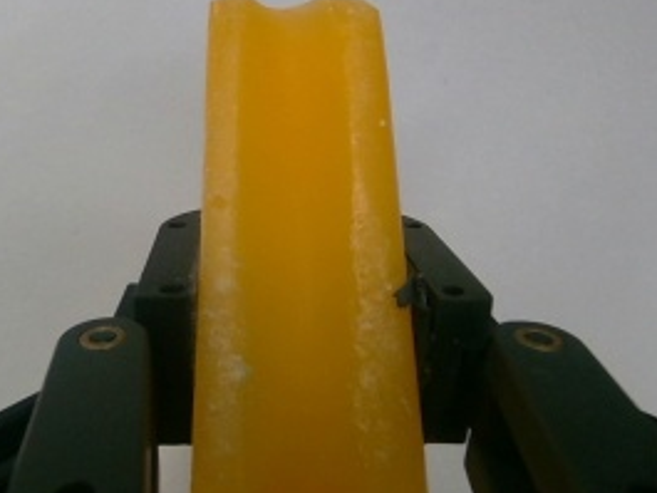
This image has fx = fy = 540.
Need to know the nearer one: the spot at pixel column 502, row 293 or the spot at pixel column 177, row 320. Answer: The spot at pixel column 177, row 320
what depth is the spot at pixel column 184, row 107 at
Measure in centimetres. A rough figure will do. Answer: About 19 cm
Which one is more in the foreground, the spot at pixel column 437, row 320 or the spot at pixel column 30, row 365? Answer: The spot at pixel column 437, row 320
depth from camera for the spot at pixel column 55, row 147
Measure in centimetres. A rough figure will do. Answer: About 18 cm
depth of the spot at pixel column 502, row 281
Measure in centimetres. A rough figure will do. Answer: About 19 cm
What is the true 3D distance from the spot at pixel column 437, row 320 to the spot at pixel column 30, row 365, in centimetres? A rough figure will do. Answer: About 13 cm
Distance, the spot at pixel column 502, row 281 to the spot at pixel column 184, row 107, in centimetres? A rough figure will do. Answer: About 13 cm
